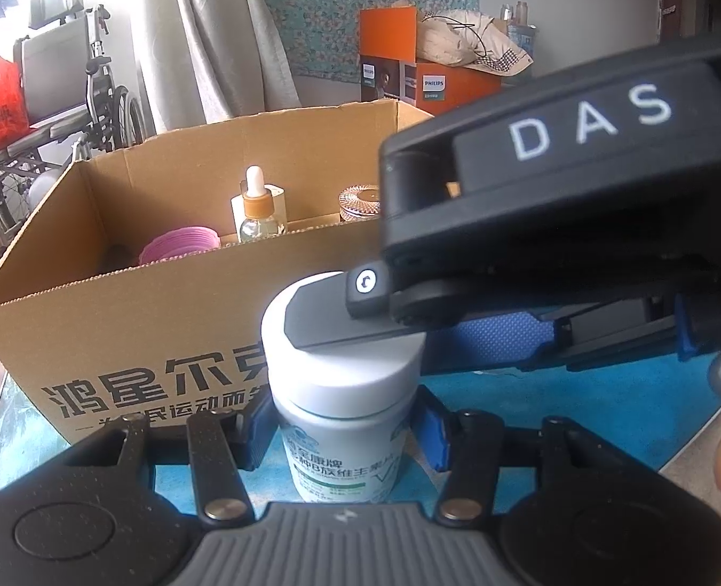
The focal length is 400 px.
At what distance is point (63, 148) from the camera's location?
1.189 metres

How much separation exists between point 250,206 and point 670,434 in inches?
13.01

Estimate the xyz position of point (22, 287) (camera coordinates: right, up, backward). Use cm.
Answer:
(-19.6, 0.4, -17.0)

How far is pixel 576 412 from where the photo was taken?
0.728 ft

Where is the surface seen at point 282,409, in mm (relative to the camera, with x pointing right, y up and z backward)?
(-24, -37, -120)

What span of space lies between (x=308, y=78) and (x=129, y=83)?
901mm

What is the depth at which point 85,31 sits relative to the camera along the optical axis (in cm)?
108.7

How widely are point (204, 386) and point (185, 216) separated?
0.710 ft

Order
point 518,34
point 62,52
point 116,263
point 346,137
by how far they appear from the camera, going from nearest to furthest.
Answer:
1. point 116,263
2. point 346,137
3. point 62,52
4. point 518,34

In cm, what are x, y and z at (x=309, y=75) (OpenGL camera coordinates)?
(-25.2, 112.0, -182.5)

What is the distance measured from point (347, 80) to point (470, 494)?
2175 mm

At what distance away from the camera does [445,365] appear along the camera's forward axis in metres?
0.140

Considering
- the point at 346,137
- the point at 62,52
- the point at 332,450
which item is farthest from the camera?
the point at 62,52

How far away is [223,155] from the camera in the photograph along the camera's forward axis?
1.107ft

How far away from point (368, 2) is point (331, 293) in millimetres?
2183

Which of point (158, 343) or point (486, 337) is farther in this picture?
point (158, 343)

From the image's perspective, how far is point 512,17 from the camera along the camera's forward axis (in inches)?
71.74

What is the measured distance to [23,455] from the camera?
179mm

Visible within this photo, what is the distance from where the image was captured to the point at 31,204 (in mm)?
799

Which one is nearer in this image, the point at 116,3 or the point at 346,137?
the point at 346,137

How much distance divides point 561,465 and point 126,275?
6.37 inches

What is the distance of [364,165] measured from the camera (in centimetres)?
39.2

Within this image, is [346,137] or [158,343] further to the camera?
[346,137]
